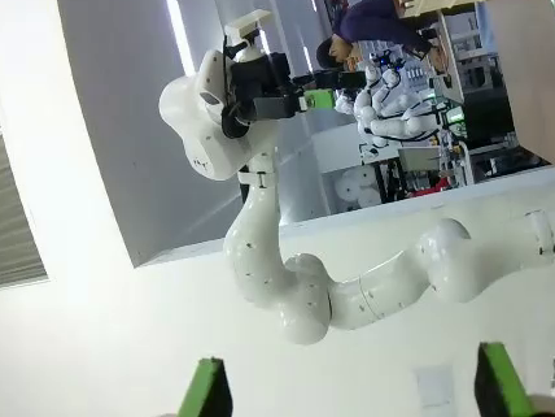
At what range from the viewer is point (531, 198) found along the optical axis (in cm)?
180.3

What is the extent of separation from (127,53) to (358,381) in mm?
2140

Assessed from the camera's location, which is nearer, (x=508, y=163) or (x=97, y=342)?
(x=97, y=342)

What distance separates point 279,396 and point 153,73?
198.1 centimetres

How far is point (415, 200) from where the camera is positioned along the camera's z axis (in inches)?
82.15

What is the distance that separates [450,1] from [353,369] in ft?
5.673

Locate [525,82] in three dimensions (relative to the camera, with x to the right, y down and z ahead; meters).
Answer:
(0.506, -0.261, 0.852)

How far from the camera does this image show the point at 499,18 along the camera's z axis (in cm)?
88.8

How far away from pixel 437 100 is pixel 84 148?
225.7cm

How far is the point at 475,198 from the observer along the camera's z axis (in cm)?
186.9

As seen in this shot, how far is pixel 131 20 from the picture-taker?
2582 mm

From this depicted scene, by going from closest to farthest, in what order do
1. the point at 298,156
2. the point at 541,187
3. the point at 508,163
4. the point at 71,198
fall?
the point at 541,187, the point at 71,198, the point at 508,163, the point at 298,156

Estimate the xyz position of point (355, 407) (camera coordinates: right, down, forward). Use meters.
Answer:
(0.383, 0.992, 2.193)

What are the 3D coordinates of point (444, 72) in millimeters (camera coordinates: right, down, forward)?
(1114, -923, 2954)

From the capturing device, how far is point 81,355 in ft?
8.090

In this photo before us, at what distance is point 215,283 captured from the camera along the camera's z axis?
2.136 m

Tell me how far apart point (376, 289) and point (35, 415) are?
2934 millimetres

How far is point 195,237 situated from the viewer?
2826 mm

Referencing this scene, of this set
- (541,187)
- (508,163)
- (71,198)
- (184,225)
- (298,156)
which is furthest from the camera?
(298,156)

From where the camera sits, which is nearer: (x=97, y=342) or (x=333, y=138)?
(x=97, y=342)

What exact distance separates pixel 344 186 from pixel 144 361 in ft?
11.383

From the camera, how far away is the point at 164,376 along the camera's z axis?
2362 mm

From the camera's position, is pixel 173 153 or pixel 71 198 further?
pixel 173 153
